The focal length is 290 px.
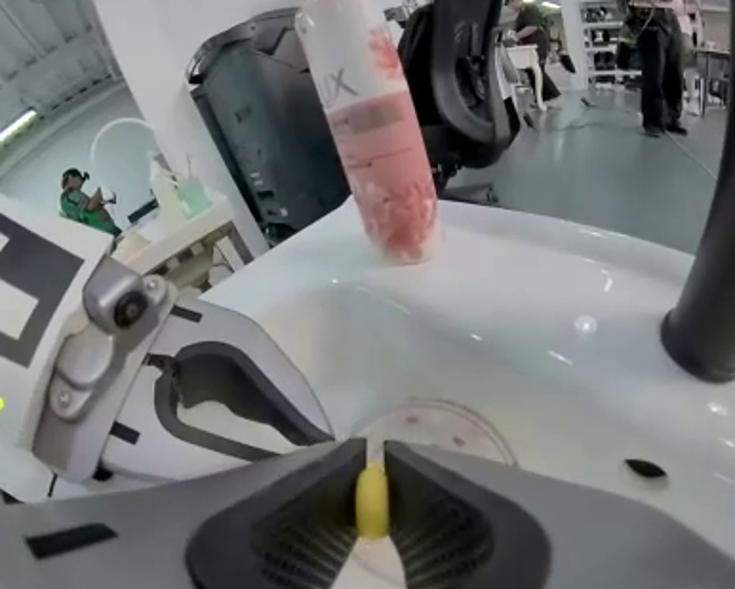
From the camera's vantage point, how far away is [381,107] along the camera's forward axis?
0.147 meters

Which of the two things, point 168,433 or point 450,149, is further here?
point 450,149

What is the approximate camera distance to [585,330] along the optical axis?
120 mm

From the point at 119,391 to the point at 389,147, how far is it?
189mm

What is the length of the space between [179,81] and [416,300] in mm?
1640

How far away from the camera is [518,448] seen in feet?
0.442

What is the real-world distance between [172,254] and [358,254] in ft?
1.937

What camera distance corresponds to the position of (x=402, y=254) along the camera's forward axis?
0.205 metres

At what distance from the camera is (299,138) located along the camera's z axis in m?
1.076

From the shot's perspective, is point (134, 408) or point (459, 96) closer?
point (134, 408)

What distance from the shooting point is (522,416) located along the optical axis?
133 millimetres

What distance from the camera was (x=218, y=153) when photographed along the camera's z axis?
1.286 metres

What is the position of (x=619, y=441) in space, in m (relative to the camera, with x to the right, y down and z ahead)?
(0.111, 0.065, 0.091)

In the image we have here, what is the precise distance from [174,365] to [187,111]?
1576 millimetres

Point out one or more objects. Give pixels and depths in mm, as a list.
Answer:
- brush (372,502): 92 mm

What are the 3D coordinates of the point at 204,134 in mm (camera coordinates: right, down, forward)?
(-817, -796, 1217)

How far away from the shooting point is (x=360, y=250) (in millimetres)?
249

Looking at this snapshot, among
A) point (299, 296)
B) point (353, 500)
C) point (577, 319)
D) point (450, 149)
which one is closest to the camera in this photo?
point (353, 500)
